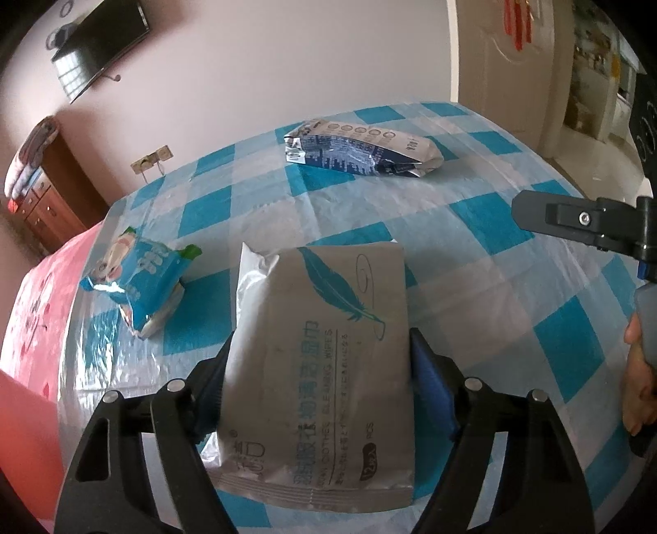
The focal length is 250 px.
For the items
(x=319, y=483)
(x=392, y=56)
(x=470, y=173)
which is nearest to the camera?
(x=319, y=483)

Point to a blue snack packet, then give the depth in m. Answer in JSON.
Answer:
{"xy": [135, 284], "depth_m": 0.126}

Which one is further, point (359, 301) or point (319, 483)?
point (359, 301)

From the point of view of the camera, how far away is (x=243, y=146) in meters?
0.292

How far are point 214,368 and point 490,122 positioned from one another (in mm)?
419

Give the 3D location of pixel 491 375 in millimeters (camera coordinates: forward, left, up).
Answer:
(101, -87, -56)

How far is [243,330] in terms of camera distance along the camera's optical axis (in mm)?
90

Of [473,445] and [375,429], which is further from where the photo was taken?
[375,429]

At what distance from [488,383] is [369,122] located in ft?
0.993

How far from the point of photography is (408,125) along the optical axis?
262 millimetres

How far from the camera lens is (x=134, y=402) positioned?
2.37 inches

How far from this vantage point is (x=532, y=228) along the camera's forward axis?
8.3 centimetres

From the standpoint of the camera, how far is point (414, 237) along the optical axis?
16.1cm

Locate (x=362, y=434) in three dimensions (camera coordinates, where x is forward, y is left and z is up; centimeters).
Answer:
(7.6, -1.4, -6.0)

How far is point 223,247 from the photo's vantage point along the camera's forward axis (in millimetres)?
184

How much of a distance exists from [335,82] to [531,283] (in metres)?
1.286

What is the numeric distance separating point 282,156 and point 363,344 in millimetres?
227

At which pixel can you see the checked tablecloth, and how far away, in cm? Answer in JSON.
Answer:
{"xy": [472, 230], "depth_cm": 15.7}

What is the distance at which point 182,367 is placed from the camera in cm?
13.0
